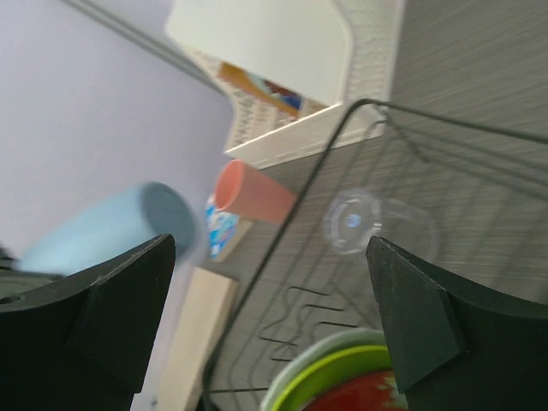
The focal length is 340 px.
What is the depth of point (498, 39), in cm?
37.8
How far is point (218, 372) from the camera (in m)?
0.60
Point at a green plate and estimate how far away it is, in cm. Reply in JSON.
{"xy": [347, 364], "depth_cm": 26.1}
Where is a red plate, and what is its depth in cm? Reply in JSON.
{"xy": [372, 391], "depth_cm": 25.9}
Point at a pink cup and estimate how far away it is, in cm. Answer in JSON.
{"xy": [246, 193], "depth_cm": 50.5}
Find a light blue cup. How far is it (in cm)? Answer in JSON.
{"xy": [149, 210], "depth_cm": 19.8}
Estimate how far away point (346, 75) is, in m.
0.44
